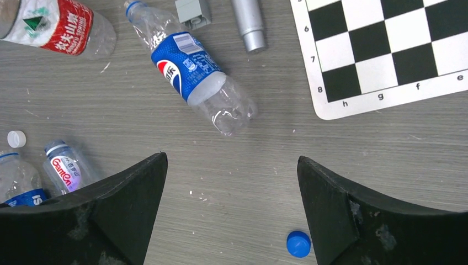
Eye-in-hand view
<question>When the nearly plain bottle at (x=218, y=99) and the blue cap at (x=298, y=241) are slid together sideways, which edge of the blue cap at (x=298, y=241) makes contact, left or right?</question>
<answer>left</answer>
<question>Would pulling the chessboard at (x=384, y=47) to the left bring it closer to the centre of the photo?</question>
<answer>yes</answer>
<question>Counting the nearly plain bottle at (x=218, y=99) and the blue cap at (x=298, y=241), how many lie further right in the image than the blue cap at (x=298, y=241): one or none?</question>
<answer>none</answer>
